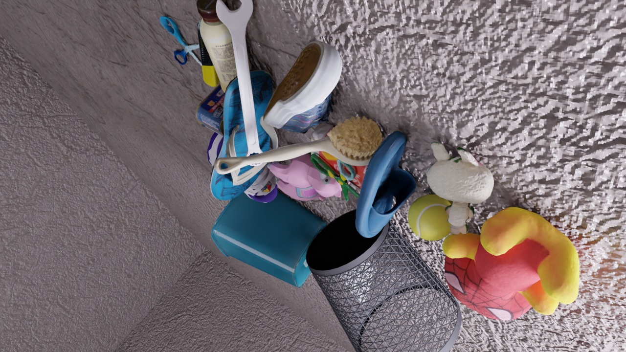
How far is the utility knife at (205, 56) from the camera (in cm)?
75.4
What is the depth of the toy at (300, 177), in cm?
82.3
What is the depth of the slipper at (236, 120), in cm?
76.1
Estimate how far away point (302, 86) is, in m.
0.558
